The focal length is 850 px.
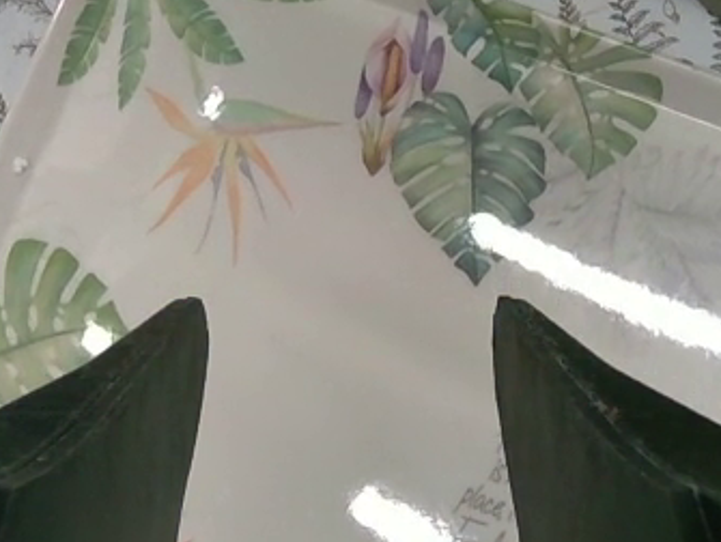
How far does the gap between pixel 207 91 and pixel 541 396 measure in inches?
9.79

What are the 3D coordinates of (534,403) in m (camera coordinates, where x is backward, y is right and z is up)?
(-0.116, 0.024, -0.018)

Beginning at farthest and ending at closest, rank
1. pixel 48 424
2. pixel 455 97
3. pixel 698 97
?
pixel 455 97, pixel 698 97, pixel 48 424

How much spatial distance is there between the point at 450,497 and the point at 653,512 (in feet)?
0.780

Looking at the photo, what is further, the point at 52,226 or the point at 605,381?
the point at 52,226

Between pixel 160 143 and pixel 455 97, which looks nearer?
pixel 455 97

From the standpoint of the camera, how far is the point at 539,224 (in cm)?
30.0

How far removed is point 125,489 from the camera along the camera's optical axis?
0.327 ft

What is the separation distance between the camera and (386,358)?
0.308 m

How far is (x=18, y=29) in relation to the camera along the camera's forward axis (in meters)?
0.352

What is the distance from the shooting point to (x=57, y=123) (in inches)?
13.38

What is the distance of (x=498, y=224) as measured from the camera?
0.302m

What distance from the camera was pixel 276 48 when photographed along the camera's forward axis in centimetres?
32.4

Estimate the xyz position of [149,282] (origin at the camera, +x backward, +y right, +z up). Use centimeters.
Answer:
(-32.8, -8.2, -0.4)

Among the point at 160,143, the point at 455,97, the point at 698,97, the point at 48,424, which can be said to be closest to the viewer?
the point at 48,424

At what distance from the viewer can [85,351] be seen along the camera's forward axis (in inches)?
13.07

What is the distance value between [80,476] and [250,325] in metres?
0.236

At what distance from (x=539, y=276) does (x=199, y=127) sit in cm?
14.2

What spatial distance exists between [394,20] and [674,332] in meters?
0.151

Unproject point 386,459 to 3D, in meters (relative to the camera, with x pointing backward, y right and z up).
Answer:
(-0.306, 0.009, -0.066)

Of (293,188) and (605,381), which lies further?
(293,188)

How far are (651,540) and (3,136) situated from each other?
32.0 cm

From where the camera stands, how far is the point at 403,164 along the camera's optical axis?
31.1 centimetres
